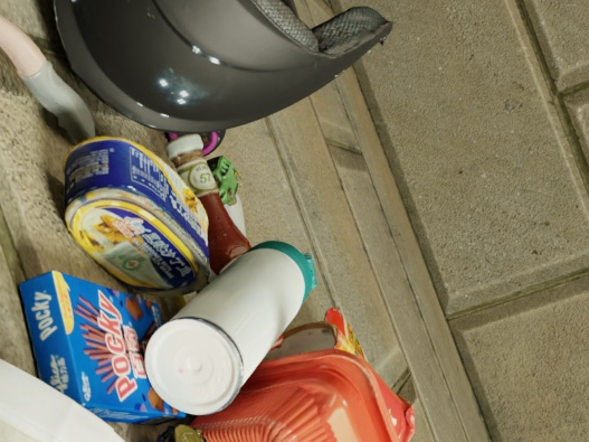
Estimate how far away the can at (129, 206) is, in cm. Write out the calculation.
Edges: (70, 151), (203, 286)
Physical span across the view ≈ 13.5 cm
Span in the image = √((203 - 70)² + (286 - 151)²) = 190 px
Focal length ≈ 1030 px
Depth = focal length · physical span / span in the image = 1030 · 13.5 / 190 = 73.2 cm
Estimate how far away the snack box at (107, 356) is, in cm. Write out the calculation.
Edges: (20, 284), (183, 416)
Physical span across the view ≈ 13.6 cm
Span in the image = √((183 - 20)² + (416 - 284)²) = 210 px
Depth = focal length · physical span / span in the image = 1030 · 13.6 / 210 = 66.7 cm
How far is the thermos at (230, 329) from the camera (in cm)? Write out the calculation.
Edges: (286, 242), (165, 403)
Physical span across the view ≈ 14.8 cm
Span in the image = √((286 - 165)² + (403 - 242)²) = 201 px
Depth = focal length · physical span / span in the image = 1030 · 14.8 / 201 = 75.8 cm
